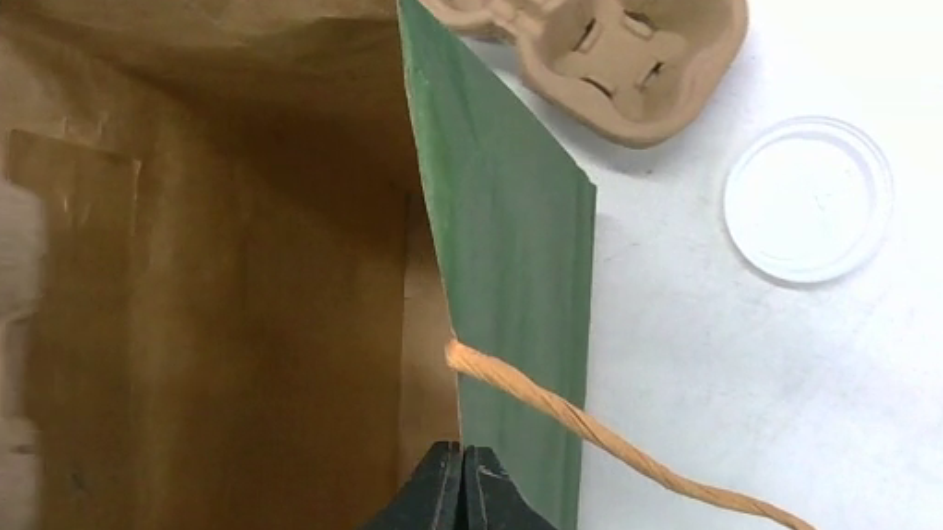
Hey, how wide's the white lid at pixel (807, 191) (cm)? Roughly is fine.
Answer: Somewhere near 10 cm.
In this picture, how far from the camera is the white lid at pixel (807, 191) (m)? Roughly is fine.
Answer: 0.42 m or so.
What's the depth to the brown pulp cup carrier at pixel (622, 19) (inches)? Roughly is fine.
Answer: 16 in or so.
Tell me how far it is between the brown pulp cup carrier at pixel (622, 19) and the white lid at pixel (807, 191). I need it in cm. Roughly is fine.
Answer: About 14 cm apart.
